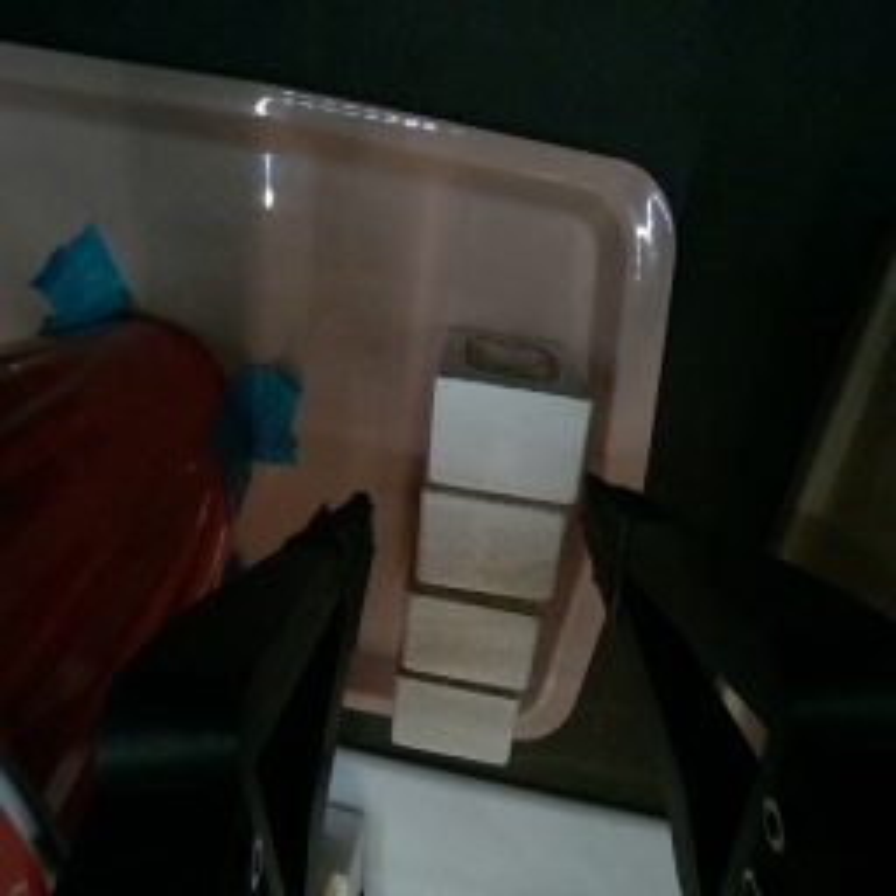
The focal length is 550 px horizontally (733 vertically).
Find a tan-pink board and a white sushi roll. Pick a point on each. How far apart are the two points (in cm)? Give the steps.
Tan-pink board: pixel (421, 246), depth ≈ 15.3 cm
White sushi roll: pixel (491, 561), depth ≈ 14.2 cm
Gap across the image ≈ 6.7 cm
Depth gap = 15.3 - 14.2 = 1.1 cm
Total distance = √(gap across the image² + depth gap²) = √(6.7² + 1.1²) = 6.8 cm
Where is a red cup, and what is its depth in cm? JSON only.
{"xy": [106, 526], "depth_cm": 10.8}
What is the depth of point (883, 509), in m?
0.14
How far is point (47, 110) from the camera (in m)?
0.14
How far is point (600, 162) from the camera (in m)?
0.14
